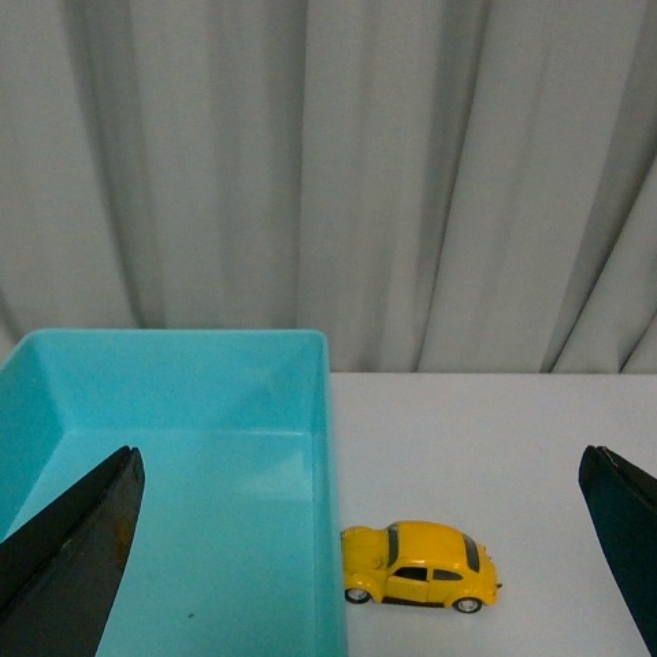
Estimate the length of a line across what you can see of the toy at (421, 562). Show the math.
Actual span ~ 5.0 cm
Opposite edges: (417, 604), (425, 522)
Span in pixels = sqrt((425 - 417)**2 + (604 - 522)**2) = 82 px
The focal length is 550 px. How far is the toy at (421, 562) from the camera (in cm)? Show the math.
Distance = focal length * actual span / span in pixels = 550 * 5.0 / 82 = 33.5 cm
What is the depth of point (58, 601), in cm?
7.2
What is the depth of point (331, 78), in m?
0.405
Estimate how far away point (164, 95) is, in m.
0.411
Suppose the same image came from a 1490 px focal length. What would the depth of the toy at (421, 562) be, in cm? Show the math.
Distance = focal length * actual span / span in pixels = 1490 * 5.0 / 82 = 90.9 cm
